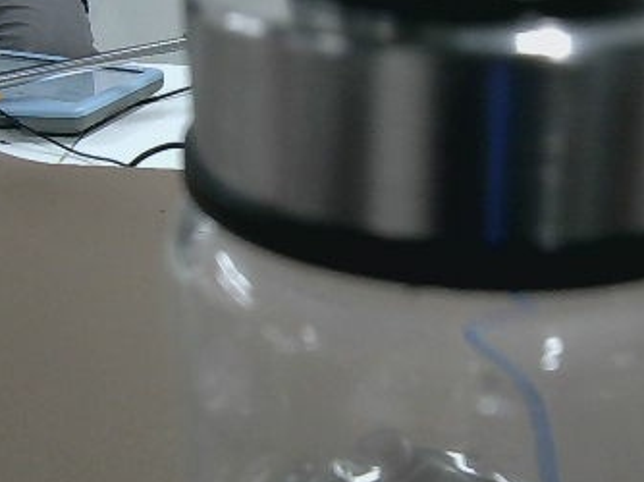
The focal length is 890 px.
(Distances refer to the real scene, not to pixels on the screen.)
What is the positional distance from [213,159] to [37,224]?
0.23 m

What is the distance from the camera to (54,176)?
0.64 metres

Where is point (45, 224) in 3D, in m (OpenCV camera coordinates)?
(-0.175, -0.011, 0.571)

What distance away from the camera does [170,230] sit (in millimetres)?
570

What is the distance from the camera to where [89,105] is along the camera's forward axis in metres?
1.03

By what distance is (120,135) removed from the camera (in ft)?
3.30

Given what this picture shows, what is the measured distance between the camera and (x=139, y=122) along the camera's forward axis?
3.443 ft

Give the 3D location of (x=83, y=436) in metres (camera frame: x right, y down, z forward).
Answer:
(-0.101, 0.083, 0.385)

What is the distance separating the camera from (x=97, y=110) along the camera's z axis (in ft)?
3.36

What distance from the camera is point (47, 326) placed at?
46.4cm

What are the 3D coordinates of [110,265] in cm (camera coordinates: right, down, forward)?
(-12.3, 1.4, 52.5)

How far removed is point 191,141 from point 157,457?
13.9 centimetres

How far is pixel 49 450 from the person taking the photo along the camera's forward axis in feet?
1.24

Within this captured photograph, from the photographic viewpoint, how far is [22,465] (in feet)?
1.21
